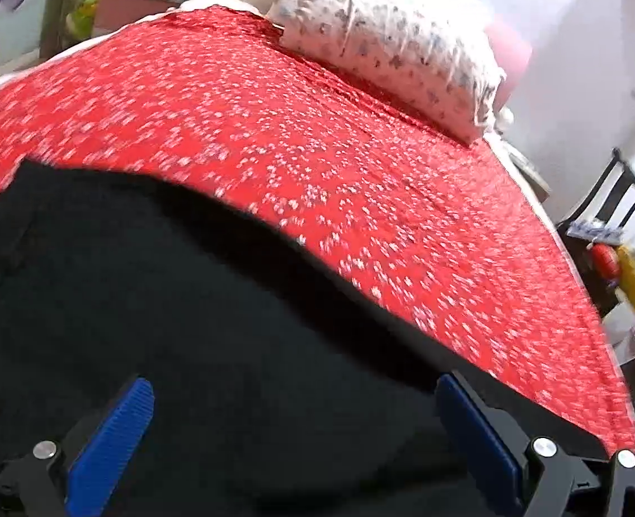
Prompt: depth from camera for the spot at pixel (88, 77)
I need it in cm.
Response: 36.4 centimeters.

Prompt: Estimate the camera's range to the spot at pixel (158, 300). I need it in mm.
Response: 203 millimeters.

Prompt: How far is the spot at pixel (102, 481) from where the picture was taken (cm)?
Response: 6.1 centimeters.

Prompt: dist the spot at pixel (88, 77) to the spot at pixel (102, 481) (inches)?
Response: 20.5 inches.

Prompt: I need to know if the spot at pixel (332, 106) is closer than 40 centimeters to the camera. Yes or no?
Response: No.

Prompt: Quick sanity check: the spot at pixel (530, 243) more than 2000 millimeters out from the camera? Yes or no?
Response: No.

